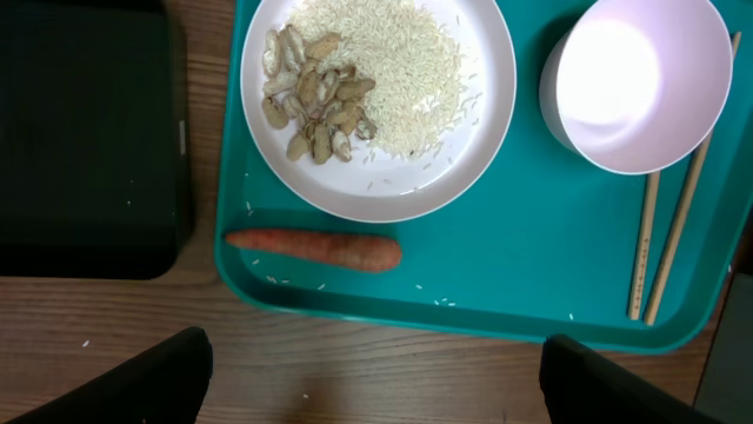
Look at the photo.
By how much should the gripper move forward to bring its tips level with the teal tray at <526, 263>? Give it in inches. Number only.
7.7
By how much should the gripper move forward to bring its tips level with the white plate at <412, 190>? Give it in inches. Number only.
7.8
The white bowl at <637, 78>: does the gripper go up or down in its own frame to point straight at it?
up
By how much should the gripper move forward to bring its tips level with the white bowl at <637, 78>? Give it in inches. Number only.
9.0
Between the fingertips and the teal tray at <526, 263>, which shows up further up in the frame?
the teal tray at <526, 263>
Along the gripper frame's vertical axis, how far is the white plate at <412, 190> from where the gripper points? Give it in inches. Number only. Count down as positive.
1.6
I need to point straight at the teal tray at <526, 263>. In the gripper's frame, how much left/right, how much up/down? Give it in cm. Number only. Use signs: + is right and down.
12.3, 10.4
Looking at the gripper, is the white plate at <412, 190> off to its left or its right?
right
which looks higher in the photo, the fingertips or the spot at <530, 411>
the fingertips
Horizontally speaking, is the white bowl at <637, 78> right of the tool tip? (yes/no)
yes
